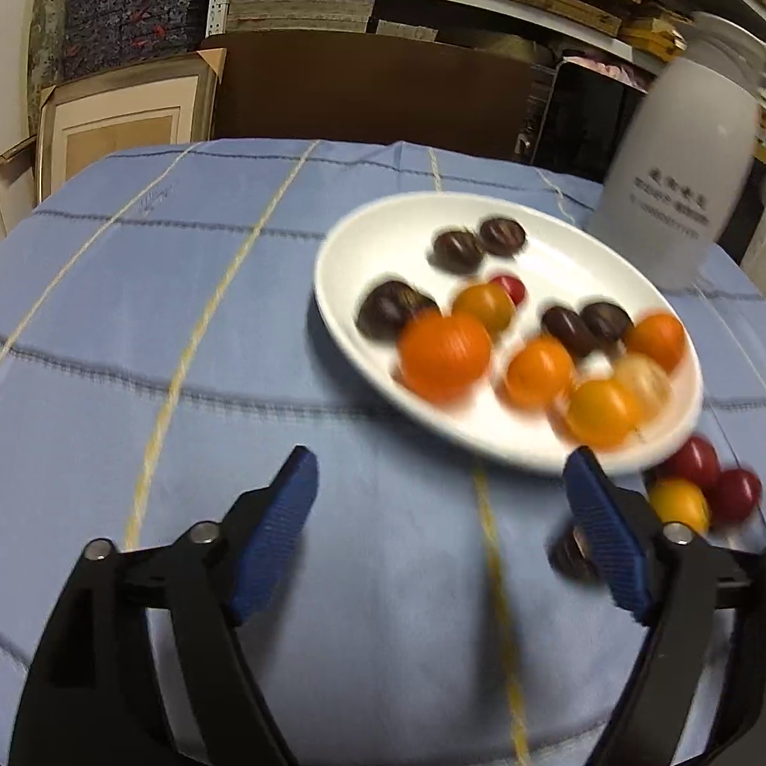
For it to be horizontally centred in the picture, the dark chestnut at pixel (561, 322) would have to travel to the left.
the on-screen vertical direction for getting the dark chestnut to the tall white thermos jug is up
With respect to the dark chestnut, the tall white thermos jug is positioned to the right in the frame.
